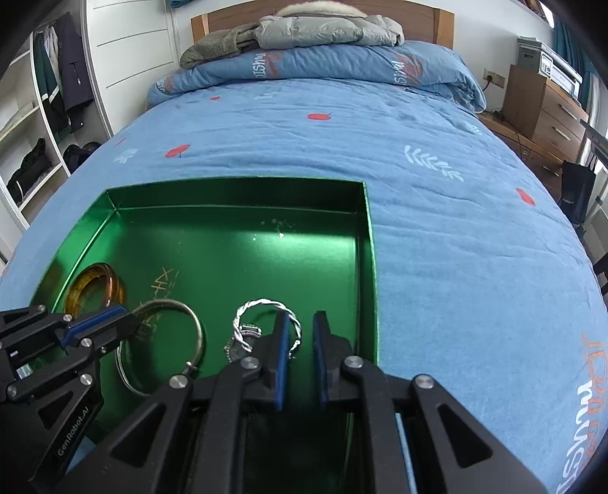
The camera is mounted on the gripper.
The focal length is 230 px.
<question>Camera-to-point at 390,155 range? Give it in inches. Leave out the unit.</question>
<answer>10.8</answer>
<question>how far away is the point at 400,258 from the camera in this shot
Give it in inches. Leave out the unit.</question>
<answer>6.5</answer>
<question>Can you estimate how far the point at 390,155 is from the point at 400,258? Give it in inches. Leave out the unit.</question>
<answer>7.0</answer>
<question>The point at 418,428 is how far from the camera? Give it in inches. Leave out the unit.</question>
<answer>2.0</answer>
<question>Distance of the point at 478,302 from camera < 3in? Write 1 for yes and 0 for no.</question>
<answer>0</answer>
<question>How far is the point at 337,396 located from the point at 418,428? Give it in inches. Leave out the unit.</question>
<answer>1.2</answer>
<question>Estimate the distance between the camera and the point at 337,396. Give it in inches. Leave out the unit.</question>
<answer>2.6</answer>
